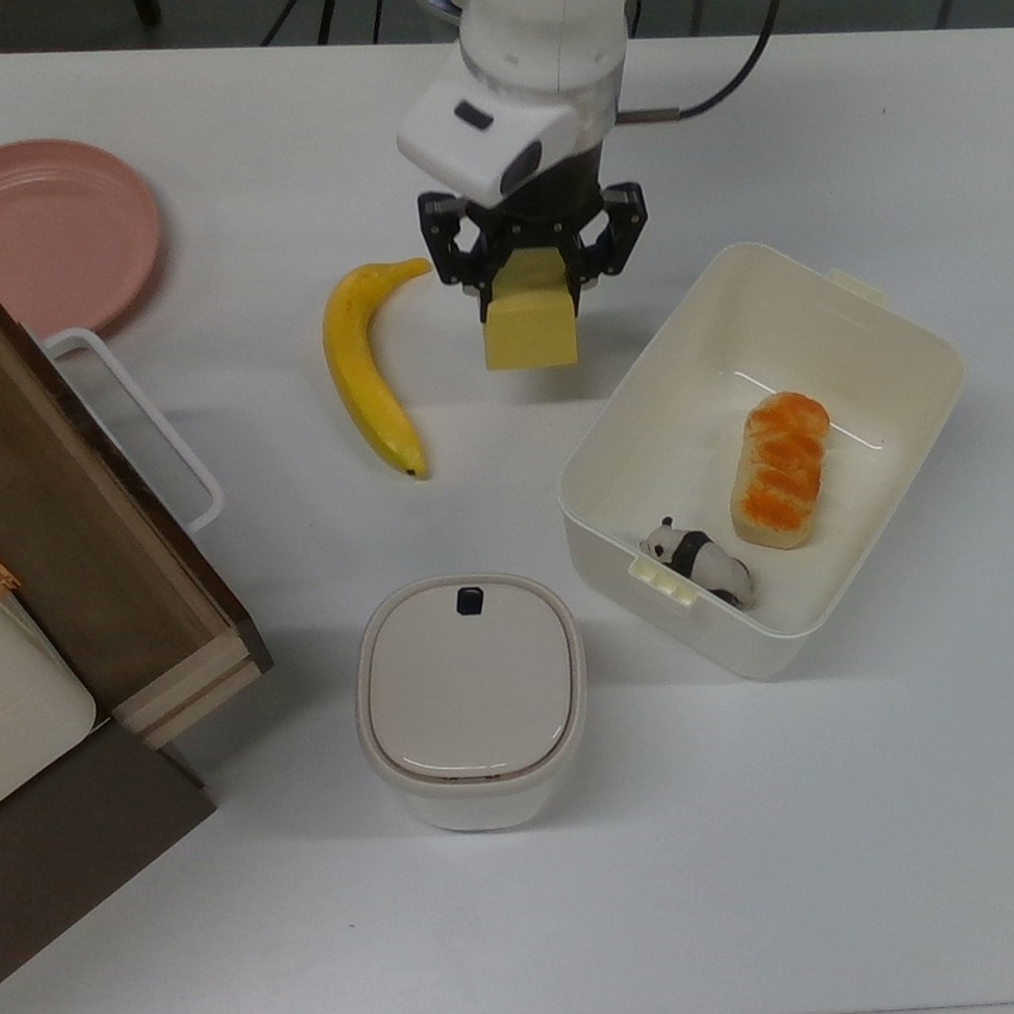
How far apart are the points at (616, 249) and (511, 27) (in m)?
0.203
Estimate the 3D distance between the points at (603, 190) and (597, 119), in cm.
10.0
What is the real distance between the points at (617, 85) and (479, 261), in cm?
16.4
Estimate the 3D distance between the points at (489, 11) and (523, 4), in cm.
2.6
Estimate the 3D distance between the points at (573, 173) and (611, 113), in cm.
4.2
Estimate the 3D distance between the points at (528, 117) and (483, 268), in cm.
16.5
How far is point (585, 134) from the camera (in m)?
0.674
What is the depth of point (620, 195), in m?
0.773
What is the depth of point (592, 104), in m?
0.658
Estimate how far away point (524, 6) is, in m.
0.598
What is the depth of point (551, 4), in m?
0.595
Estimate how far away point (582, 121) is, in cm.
66.4
